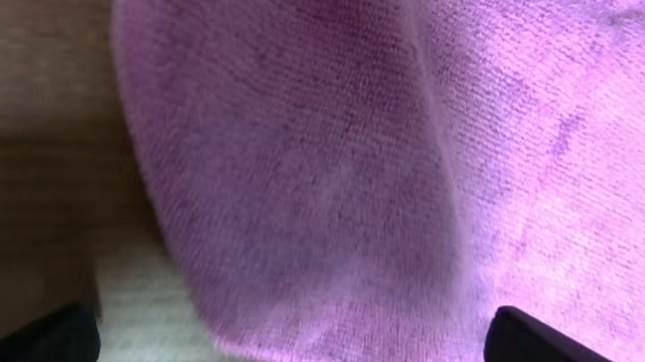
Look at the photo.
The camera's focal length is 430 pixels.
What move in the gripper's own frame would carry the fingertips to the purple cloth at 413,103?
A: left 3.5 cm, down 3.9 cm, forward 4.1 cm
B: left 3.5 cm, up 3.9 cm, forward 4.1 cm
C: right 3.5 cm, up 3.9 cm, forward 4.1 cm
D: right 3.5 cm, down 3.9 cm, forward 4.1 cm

C

